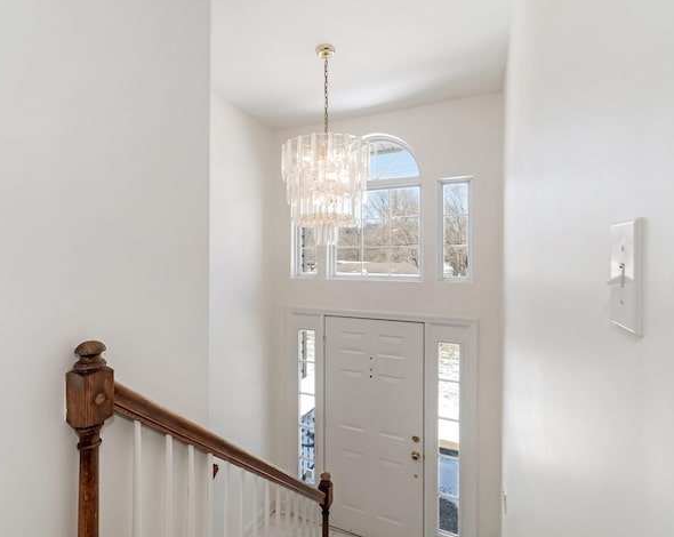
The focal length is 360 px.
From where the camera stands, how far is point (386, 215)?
343 centimetres

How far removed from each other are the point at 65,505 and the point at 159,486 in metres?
0.26

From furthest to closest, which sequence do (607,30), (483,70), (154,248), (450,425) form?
(450,425) → (483,70) → (154,248) → (607,30)

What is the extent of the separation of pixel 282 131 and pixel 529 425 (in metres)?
3.34

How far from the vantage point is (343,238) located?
3593 millimetres

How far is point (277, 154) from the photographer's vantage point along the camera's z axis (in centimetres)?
372

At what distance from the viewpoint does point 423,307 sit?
3166 millimetres

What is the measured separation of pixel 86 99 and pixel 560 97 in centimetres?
109

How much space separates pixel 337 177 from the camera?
2.17 metres

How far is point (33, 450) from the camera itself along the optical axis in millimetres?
762

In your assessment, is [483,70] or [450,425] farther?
[450,425]

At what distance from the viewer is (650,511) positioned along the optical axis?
0.40 metres

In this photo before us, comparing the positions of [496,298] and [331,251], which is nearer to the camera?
[496,298]

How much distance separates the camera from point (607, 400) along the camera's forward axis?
0.54 meters

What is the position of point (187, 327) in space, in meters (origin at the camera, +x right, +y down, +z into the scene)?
(-0.48, 0.19, 1.17)

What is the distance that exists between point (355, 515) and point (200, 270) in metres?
3.17

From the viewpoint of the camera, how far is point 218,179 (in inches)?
118

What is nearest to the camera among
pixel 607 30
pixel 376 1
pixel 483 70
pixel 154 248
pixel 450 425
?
pixel 607 30

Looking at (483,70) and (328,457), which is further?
(328,457)

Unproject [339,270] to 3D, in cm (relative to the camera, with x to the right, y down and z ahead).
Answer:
(3, 2, 359)

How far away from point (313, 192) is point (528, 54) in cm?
123

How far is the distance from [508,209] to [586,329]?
1735 millimetres

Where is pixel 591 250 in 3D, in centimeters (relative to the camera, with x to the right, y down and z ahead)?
(43, -3, 62)
